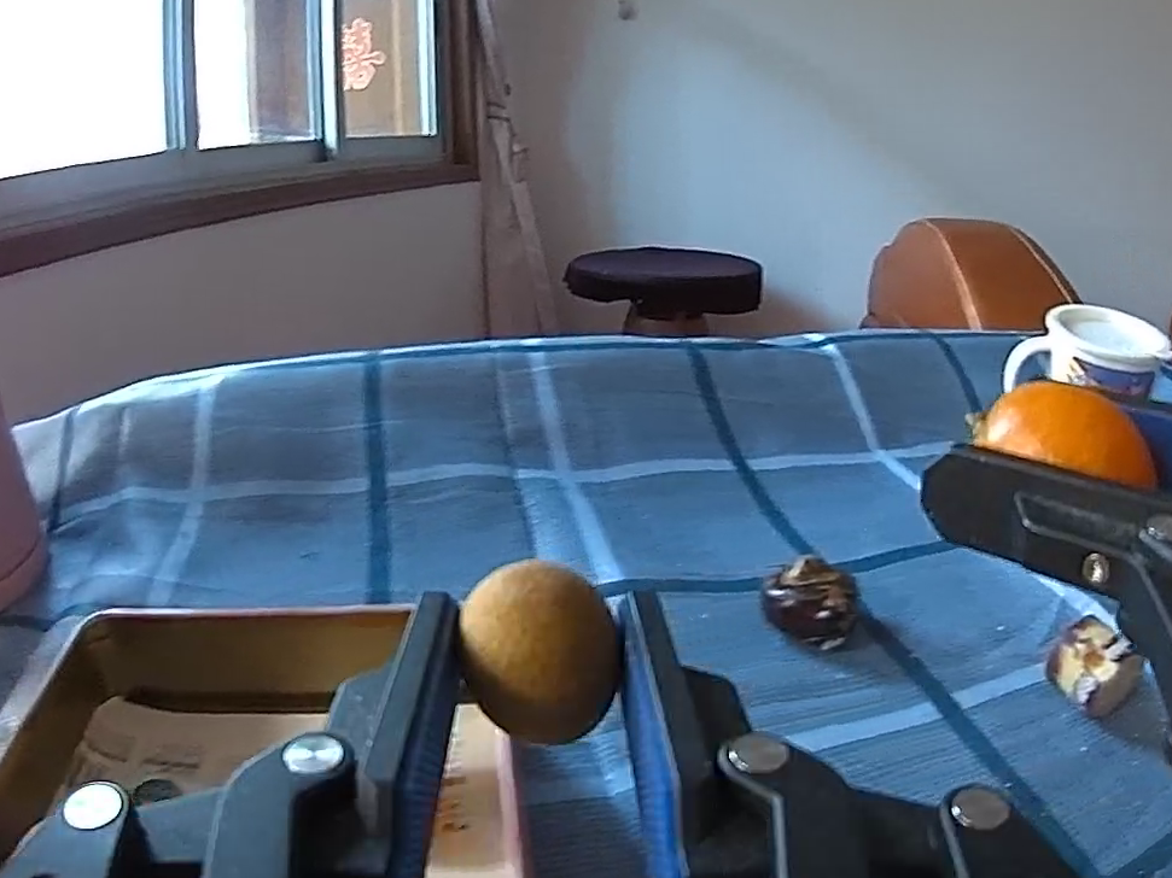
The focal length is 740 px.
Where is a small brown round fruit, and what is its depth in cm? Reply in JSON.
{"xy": [541, 638], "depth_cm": 10.4}
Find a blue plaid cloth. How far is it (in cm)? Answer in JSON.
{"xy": [681, 469], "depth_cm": 41.1}
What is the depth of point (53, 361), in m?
1.028
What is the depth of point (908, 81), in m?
2.040
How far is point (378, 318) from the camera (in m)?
1.946
